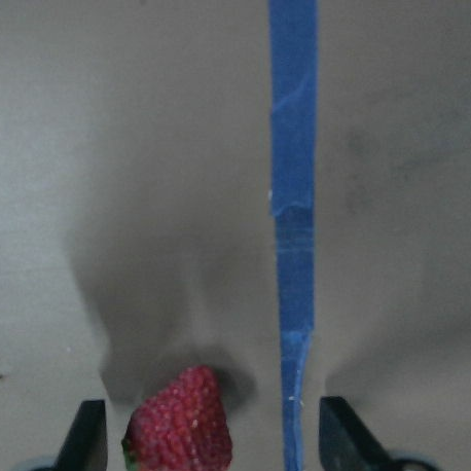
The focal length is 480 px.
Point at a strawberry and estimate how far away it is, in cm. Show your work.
Position in the image: (177, 441)
Edges: (123, 446), (225, 423)
Size in pixels = √((225 − 123)² + (446 − 423)²) = 105 px
Real size ≈ 3.0 cm
Distance from the camera = focal length × real size / size in pixels = 480 × 3.0 / 105 = 13.7 cm
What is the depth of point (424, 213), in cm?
12.1
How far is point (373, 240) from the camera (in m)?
0.125
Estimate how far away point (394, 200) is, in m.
0.119
